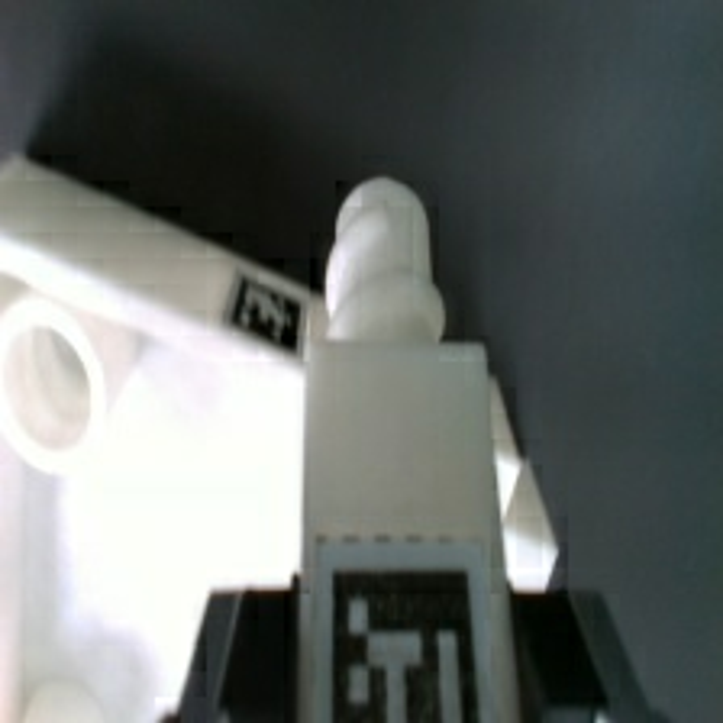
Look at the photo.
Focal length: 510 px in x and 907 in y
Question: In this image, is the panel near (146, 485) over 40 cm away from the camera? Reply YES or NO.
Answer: NO

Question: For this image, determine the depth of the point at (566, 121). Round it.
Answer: About 16 cm

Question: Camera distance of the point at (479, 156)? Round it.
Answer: About 16 cm

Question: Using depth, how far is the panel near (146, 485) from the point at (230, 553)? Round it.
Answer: About 3 cm

